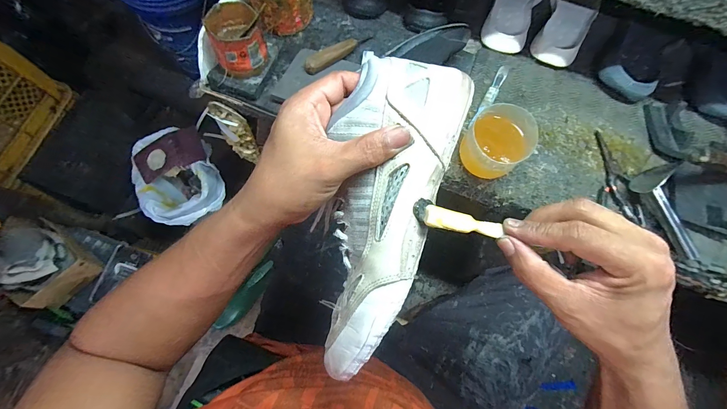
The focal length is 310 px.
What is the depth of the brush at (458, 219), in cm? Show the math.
Opposite edges: (413, 207), (503, 236)
Real span across the line of sight ≈ 6.9 cm
Span in the image = √((503 - 413)² + (236 - 207)²) = 95 px
Depth = focal length × real span / span in the image = 310 × 6.9 / 95 = 22.5 cm
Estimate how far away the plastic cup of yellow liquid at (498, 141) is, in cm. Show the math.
Opposite edges: (460, 141), (537, 141)
Real span across the line of sight ≈ 11.5 cm
Span in the image = 537 - 460 = 77 px
Depth = focal length × real span / span in the image = 310 × 11.5 / 77 = 46.3 cm
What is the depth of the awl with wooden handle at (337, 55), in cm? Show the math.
Opposite edges: (306, 73), (371, 36)
Real span across the line of sight ≈ 12.8 cm
Span in the image = √((371 - 306)² + (73 - 36)²) = 75 px
Depth = focal length × real span / span in the image = 310 × 12.8 / 75 = 52.9 cm
